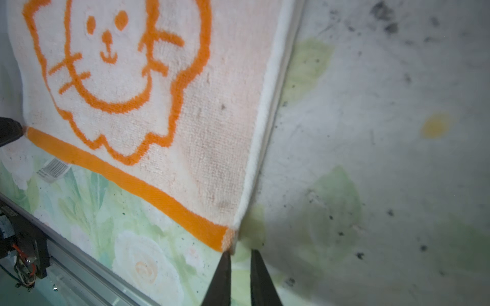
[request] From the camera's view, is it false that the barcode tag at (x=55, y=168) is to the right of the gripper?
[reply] yes
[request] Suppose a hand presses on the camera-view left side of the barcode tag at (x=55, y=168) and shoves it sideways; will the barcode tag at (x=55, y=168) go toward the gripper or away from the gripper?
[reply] toward the gripper
